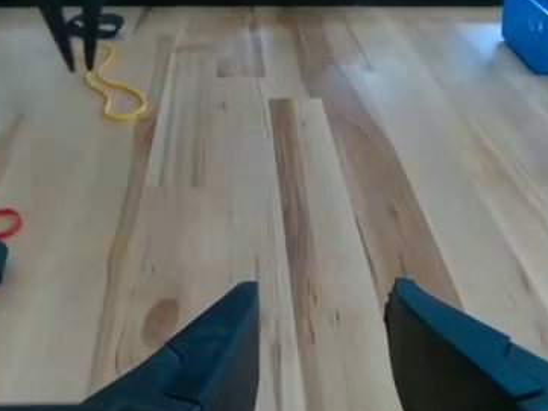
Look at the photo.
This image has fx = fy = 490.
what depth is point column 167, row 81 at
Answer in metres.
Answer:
0.433 m
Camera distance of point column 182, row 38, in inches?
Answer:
19.9 in
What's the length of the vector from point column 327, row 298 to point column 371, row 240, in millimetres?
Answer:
51 mm
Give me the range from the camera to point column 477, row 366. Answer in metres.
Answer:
0.065 m
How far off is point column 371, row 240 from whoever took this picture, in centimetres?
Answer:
28.6 cm
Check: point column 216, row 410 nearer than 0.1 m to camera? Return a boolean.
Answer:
True
